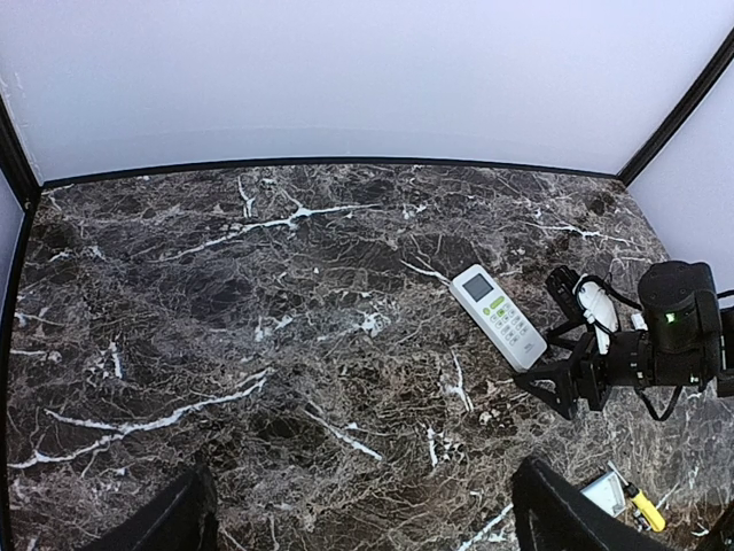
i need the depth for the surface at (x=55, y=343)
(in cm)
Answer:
31.5 cm
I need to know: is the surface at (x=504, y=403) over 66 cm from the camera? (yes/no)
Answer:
no
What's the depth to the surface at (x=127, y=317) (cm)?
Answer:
35.2 cm
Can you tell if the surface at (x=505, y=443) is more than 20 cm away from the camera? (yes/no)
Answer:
yes
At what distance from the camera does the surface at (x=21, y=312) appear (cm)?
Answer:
31.8 cm
